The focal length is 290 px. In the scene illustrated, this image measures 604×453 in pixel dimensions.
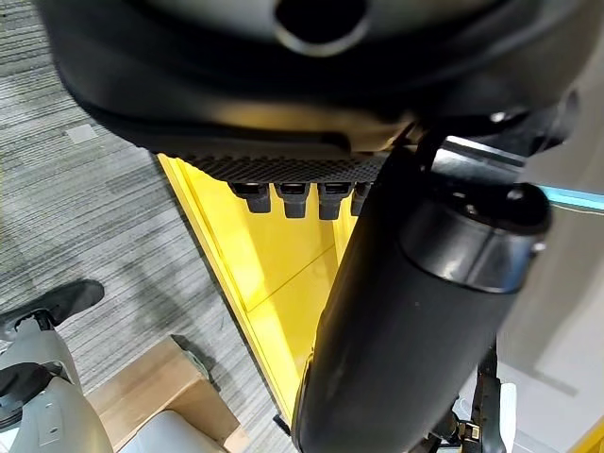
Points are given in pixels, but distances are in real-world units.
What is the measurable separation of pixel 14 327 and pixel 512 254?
798 millimetres

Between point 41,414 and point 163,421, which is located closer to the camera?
point 41,414

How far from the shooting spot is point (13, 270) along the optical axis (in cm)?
53.6

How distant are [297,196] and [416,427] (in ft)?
0.34

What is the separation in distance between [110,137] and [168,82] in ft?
2.27

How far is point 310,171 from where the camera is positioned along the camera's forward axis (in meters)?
0.08

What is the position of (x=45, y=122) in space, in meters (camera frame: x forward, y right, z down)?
(0.506, -0.488, -0.213)

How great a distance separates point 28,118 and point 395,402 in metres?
0.72

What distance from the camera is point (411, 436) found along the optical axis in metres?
0.07

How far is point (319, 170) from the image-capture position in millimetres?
82

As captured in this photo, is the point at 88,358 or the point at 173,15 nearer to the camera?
the point at 173,15

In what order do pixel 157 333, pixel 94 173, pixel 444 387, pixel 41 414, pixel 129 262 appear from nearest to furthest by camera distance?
pixel 444 387 → pixel 41 414 → pixel 94 173 → pixel 129 262 → pixel 157 333

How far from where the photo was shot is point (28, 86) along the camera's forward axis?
476 millimetres

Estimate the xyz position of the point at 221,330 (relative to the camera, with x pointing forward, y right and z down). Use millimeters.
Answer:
(973, -325, 308)

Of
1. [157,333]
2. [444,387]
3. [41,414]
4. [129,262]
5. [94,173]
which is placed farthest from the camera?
[157,333]

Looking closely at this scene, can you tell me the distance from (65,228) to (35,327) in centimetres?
19.1

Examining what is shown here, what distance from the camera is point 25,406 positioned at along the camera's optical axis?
290 millimetres

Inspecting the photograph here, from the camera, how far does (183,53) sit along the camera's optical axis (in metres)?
0.04

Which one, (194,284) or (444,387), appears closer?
(444,387)

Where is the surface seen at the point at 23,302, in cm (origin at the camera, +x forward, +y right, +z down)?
(56.1, -58.6, 12.3)

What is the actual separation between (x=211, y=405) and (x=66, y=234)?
517mm

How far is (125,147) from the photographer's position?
1.973ft

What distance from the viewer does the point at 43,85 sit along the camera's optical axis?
19.27 inches
